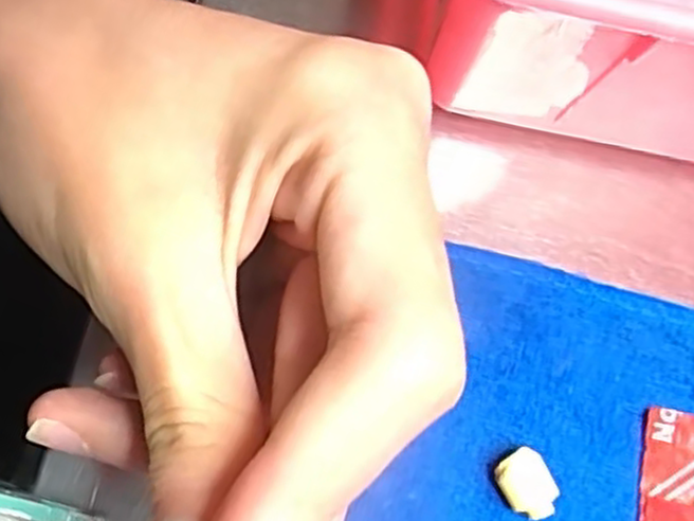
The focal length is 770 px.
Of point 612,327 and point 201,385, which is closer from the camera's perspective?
point 201,385

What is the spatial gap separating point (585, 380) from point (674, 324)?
0.084 feet

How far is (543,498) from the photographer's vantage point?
0.18m

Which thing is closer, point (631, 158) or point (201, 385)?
point (201, 385)

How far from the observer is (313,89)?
0.12 m

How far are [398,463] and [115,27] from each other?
11.3 cm

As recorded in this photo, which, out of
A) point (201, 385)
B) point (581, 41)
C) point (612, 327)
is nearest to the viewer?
point (201, 385)

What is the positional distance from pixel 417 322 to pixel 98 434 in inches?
2.61

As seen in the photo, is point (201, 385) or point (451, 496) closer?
point (201, 385)

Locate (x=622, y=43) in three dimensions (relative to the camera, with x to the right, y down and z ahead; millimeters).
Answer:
(52, -43, 165)

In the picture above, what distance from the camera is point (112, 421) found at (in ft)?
0.45

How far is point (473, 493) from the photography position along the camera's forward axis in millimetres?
182

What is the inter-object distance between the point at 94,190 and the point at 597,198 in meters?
0.14

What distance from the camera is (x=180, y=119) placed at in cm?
12.8

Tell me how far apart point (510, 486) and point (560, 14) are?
0.10m

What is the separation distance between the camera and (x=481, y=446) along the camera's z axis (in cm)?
18.6

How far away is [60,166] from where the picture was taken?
0.408ft

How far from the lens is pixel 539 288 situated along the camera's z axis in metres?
0.20

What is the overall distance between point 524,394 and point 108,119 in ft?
0.38

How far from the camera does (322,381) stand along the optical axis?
0.340ft

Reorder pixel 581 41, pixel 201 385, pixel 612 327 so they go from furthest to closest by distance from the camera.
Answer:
pixel 612 327 > pixel 581 41 > pixel 201 385

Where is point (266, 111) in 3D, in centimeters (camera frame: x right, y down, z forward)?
(-1.4, -2.4, 12.3)

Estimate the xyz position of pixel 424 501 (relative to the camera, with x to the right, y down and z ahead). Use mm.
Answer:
(16, 53, 179)
